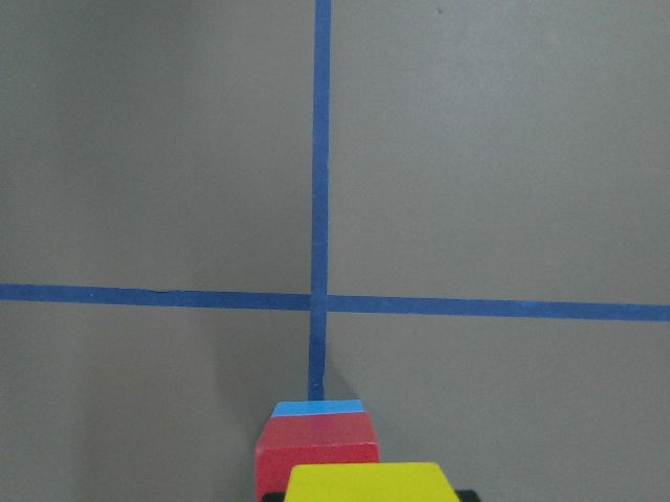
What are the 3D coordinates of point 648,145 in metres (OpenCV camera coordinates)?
(0.193, -0.066, 0.298)

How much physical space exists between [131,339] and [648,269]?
1.035 feet

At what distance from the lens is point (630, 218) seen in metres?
0.296

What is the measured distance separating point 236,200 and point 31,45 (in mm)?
162

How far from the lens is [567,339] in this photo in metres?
0.292

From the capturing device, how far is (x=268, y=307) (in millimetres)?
293

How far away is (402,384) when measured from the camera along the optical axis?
0.291m

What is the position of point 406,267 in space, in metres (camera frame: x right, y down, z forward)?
(0.043, 0.009, 0.294)

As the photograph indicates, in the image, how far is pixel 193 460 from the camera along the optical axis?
0.946 ft

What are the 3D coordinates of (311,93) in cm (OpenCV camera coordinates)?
(-1.4, -9.8, 29.9)

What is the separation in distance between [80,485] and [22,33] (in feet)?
0.918

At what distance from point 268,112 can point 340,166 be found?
0.056 metres

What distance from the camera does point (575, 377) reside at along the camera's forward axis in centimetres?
29.1

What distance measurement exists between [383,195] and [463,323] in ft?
0.300

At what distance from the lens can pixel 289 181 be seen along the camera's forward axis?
0.973 ft

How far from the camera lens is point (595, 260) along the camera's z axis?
294mm

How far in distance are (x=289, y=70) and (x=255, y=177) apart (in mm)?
70

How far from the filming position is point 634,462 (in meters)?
0.288
